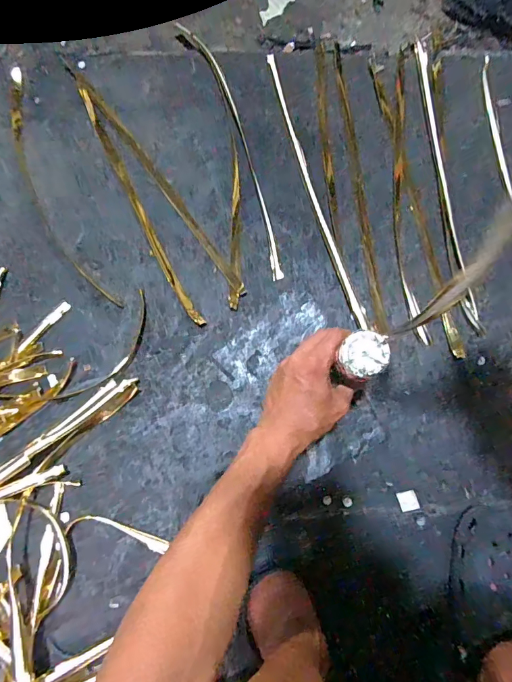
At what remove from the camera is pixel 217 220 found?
0.594 metres

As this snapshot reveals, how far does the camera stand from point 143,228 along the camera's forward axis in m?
0.594

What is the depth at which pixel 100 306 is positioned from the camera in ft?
1.861

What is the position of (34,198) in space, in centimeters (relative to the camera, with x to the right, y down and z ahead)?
(-32.9, -21.2, 59.9)

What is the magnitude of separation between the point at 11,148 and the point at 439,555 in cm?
82.3

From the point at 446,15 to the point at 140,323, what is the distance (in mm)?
695

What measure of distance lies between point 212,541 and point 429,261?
46.5 cm

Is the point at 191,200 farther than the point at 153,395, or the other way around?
the point at 191,200

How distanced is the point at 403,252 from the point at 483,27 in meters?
0.396

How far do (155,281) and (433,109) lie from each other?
1.580ft

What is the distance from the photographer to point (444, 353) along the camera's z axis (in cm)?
54.2

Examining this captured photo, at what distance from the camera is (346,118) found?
0.608 metres

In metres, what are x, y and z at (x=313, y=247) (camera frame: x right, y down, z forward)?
(0.084, -0.136, 0.585)

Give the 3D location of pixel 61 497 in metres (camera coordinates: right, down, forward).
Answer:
(-0.235, 0.190, 0.486)

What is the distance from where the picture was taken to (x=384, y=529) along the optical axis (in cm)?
51.2

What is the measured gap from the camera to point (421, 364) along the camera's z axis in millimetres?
544

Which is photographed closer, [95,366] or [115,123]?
[95,366]

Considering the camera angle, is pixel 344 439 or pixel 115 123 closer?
pixel 344 439

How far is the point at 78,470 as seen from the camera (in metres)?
0.497

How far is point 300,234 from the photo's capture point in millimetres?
586

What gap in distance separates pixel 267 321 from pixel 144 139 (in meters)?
0.344
